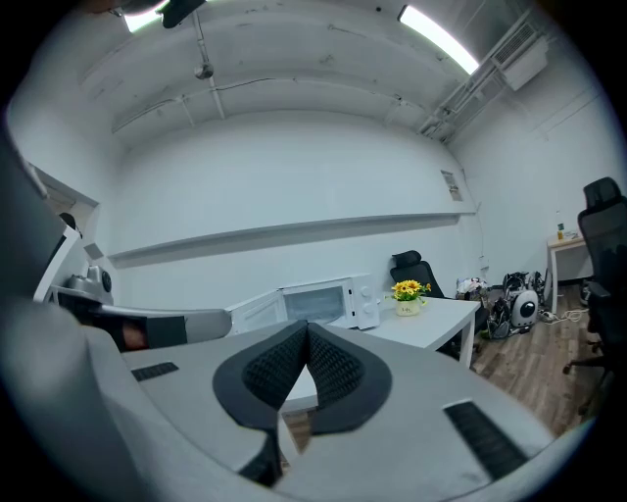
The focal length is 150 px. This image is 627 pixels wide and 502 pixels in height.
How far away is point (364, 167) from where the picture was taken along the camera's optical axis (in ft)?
4.926

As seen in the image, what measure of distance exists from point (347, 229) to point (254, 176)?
106.0 cm

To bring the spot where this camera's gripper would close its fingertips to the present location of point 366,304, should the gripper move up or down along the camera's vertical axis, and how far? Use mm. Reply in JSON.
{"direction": "down", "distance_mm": 194}

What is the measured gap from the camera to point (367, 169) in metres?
1.504

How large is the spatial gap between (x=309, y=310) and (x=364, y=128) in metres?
2.301

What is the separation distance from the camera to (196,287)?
117.2 centimetres

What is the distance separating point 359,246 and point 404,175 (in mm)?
1146

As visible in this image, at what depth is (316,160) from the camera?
4.623 feet

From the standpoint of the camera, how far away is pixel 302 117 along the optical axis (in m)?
1.499

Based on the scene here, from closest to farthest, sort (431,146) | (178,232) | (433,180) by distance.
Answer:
(178,232) < (433,180) < (431,146)

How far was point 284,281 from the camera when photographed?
132.3 cm

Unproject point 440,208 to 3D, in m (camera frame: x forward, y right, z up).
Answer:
(1.647, 1.794, 0.575)

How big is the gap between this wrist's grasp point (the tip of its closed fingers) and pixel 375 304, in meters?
0.630

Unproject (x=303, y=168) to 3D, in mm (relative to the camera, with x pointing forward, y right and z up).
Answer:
(1366, -89, 812)

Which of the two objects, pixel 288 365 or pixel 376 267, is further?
pixel 376 267

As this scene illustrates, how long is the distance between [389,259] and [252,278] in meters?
1.439

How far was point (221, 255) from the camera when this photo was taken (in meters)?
1.260

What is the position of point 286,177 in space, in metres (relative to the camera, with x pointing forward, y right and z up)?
(1.319, -0.244, 0.682)

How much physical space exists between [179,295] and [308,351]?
66.92 inches

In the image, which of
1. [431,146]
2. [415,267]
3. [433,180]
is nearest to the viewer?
[415,267]

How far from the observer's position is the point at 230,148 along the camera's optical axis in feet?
4.185

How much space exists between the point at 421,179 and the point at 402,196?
58.7 cm

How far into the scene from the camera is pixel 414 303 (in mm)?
637

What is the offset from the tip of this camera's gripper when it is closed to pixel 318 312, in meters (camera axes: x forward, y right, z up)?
(0.770, 0.049, -0.338)

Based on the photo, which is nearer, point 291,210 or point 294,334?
point 294,334

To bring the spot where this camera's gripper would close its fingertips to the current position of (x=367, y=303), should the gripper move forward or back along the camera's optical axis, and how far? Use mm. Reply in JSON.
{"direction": "forward", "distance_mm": 513}

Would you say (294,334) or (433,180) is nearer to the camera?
(294,334)
